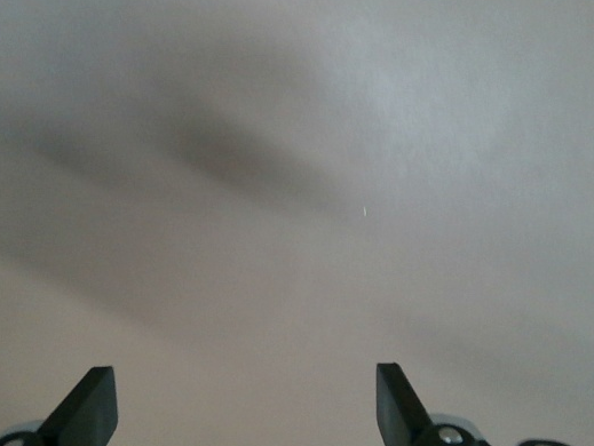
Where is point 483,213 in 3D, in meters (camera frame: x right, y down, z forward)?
(0.140, -0.008, 0.338)

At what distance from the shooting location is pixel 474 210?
33.8 cm

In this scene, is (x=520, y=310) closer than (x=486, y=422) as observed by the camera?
Yes

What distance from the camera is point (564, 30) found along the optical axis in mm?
295

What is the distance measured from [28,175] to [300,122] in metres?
0.223

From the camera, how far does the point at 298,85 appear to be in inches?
12.32

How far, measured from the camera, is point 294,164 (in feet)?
1.089

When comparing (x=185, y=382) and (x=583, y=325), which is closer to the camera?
(x=583, y=325)

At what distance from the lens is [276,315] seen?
1.226 ft

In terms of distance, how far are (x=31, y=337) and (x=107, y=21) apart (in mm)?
286

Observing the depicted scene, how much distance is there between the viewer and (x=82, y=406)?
0.122m

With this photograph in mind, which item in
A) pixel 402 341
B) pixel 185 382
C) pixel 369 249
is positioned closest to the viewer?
pixel 369 249

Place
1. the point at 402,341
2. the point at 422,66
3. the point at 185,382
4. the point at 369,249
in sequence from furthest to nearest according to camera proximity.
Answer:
the point at 185,382, the point at 402,341, the point at 369,249, the point at 422,66

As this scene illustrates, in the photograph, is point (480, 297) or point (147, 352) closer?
point (480, 297)

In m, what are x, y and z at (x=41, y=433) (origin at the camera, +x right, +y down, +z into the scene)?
(-0.066, 0.054, 0.111)

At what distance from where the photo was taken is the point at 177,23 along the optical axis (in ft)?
0.992

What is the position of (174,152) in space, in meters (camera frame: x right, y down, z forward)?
(-0.094, -0.054, 0.333)

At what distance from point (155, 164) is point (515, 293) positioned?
0.986 ft

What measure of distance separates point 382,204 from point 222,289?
148 millimetres

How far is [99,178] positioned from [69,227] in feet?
0.169

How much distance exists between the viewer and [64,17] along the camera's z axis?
0.304 meters

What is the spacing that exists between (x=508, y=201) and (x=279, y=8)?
217mm

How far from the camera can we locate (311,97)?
0.316m
